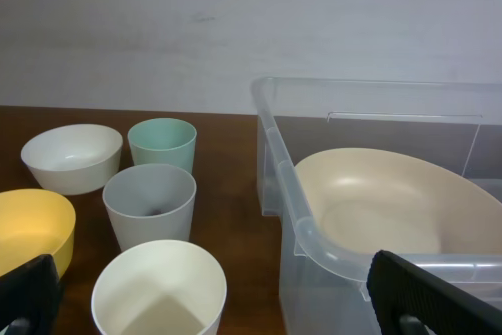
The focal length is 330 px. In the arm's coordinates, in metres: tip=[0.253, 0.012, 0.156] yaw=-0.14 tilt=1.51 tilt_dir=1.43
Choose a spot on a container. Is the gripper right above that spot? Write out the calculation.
Container: at (458, 125)
Where the gripper would land: below the image
Offset right in the image ≈ 0.301 m
Offset up in the image ≈ 0.300 m
Image right, in the arm's axes = (cos(yaw), sin(yaw)) = (cos(-0.14), sin(-0.14)) = (0.990, -0.140)
Image up, in the arm's axes = (-sin(yaw), cos(yaw)) = (0.140, 0.990)
Move = offset right × image right + offset up × image up = 0.301 × (0.990, -0.140) + 0.300 × (0.140, 0.990) = (0.340, 0.255) m
New position = tip + move = (0.253, 0.012) + (0.340, 0.255) = (0.593, 0.267) m
Length of the move = √(0.340² + 0.255²) = 0.425 m
Lined up (within 0.02 m)? 0.425 ≥ 0.02, so no
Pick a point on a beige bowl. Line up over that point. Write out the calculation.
Beige bowl: at (391, 204)
Where the gripper would land: below the image
Offset right in the image ≈ 0.198 m
Offset up in the image ≈ 0.218 m
Image right, in the arm's axes = (cos(yaw), sin(yaw)) = (cos(-0.14), sin(-0.14)) = (0.990, -0.140)
Image up, in the arm's axes = (-sin(yaw), cos(yaw)) = (0.140, 0.990)
Move = offset right × image right + offset up × image up = 0.198 × (0.990, -0.140) + 0.218 × (0.140, 0.990) = (0.227, 0.188) m
New position = tip + move = (0.253, 0.012) + (0.227, 0.188) = (0.480, 0.200) m
Length of the move = √(0.227² + 0.188²) = 0.295 m
Lined up before the move (within 0.02 m)? 0.295 ≥ 0.02, so no
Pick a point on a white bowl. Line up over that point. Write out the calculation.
White bowl: at (71, 155)
Where the gripper would land: below the image
Offset right in the image ≈ -0.199 m
Offset up in the image ≈ 0.324 m
Image right, in the arm's axes = (cos(yaw), sin(yaw)) = (cos(-0.14), sin(-0.14)) = (0.990, -0.140)
Image up, in the arm's axes = (-sin(yaw), cos(yaw)) = (0.140, 0.990)
Move = offset right × image right + offset up × image up = -0.199 × (0.990, -0.140) + 0.324 × (0.140, 0.990) = (-0.152, 0.349) m
New position = tip + move = (0.253, 0.012) + (-0.152, 0.349) = (0.101, 0.361) m
Length of the move = √((-0.152)² + 0.349²) = 0.381 m
Lined up before the move (within 0.02 m)? 0.381 ≥ 0.02, so no
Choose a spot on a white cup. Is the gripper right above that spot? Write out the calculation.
White cup: at (160, 285)
Where the gripper would land: below the image
Offset right in the image ≈ -0.036 m
Offset up in the image ≈ 0.089 m
Image right, in the arm's axes = (cos(yaw), sin(yaw)) = (cos(-0.14), sin(-0.14)) = (0.990, -0.140)
Image up, in the arm's axes = (-sin(yaw), cos(yaw)) = (0.140, 0.990)
Move = offset right × image right + offset up × image up = -0.036 × (0.990, -0.140) + 0.089 × (0.140, 0.990) = (-0.023, 0.093) m
New position = tip + move = (0.253, 0.012) + (-0.023, 0.093) = (0.230, 0.105) m
Length of the move = √((-0.023)² + 0.093²) = 0.096 m
Lined up (within 0.02 m)? 0.096 ≥ 0.02, so no
